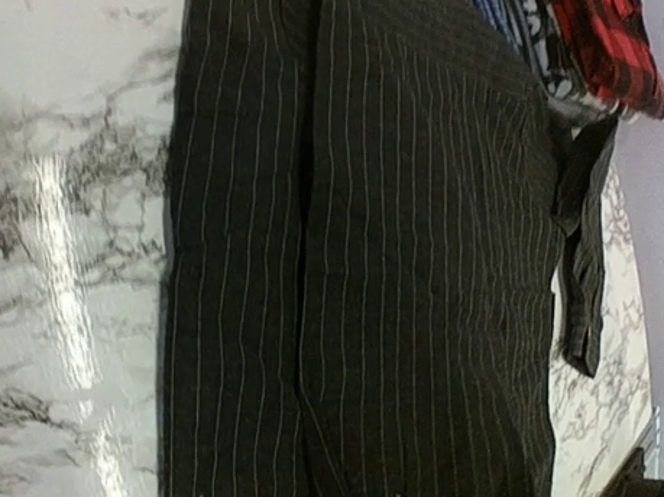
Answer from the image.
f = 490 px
Question: Which is the more faraway one, the point at (141, 5) or the point at (32, 246)?
Answer: point at (141, 5)

Question: Going by depth from the camera, is the point at (580, 421) the nearer one relative to the point at (292, 282)? Yes or no?
Answer: No.

Question: Distance of the point at (580, 421) relative to the point at (557, 354)? [centimeters] Roughly is fine. Digits only.
Answer: 10

Question: i need the depth for the point at (264, 184)
[centimeters] Roughly is fine. Digits only.
Answer: 24

Question: How much distance separates the camera from the point at (557, 354)? [centimeters] Roughly is fine. Digits only.
Answer: 43

Question: What is the distance between the point at (292, 282) and the point at (628, 87), measured point to point? [centimeters] Roughly is fine. Digits only.
Answer: 38

Question: The point at (628, 87) — depth? [centimeters] Roughly is fine. Digits only.
Answer: 40

